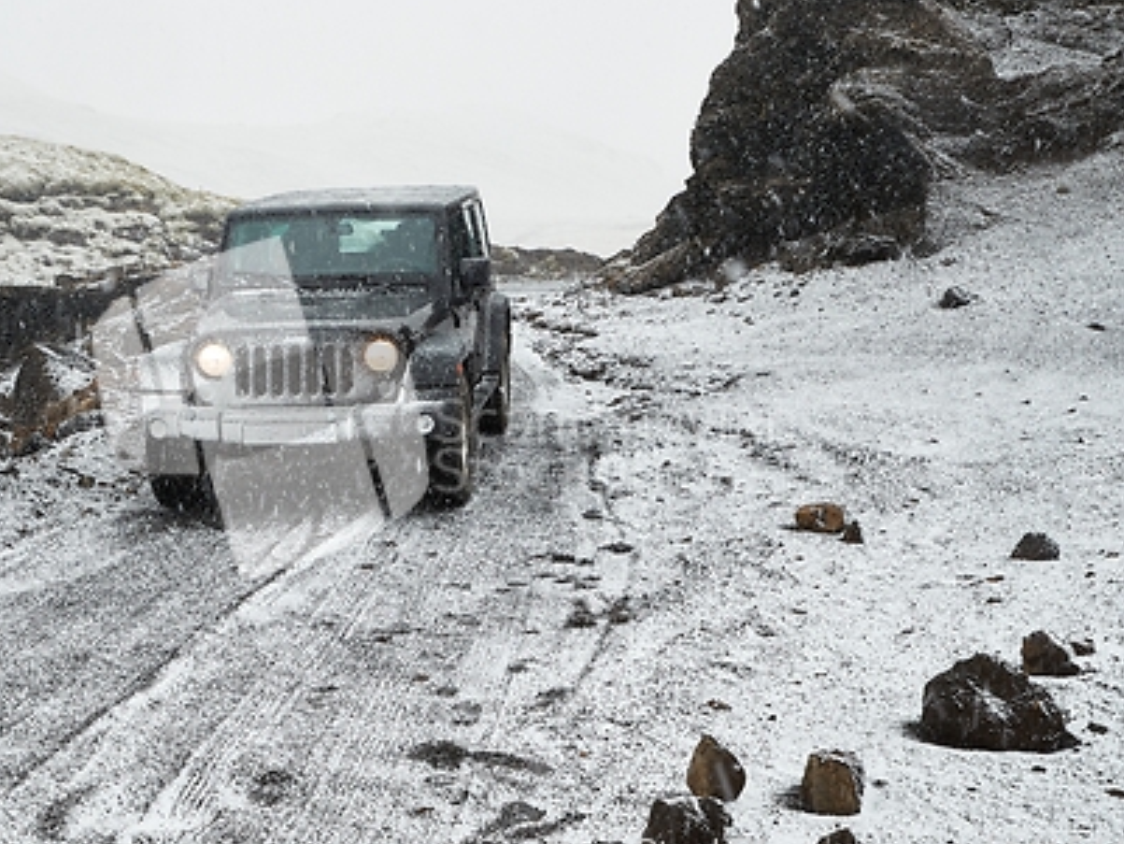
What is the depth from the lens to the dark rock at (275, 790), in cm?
355.3
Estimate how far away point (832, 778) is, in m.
3.229
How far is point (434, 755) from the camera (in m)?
3.777
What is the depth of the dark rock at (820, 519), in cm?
661.3
